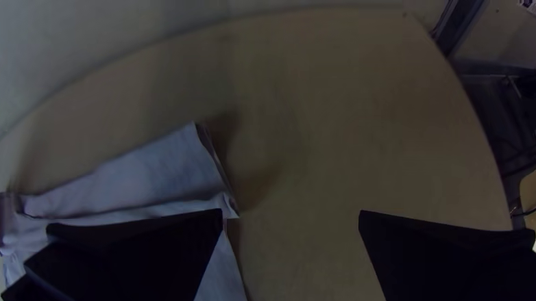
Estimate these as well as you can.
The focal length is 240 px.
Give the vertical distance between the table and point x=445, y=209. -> 0.000 m.
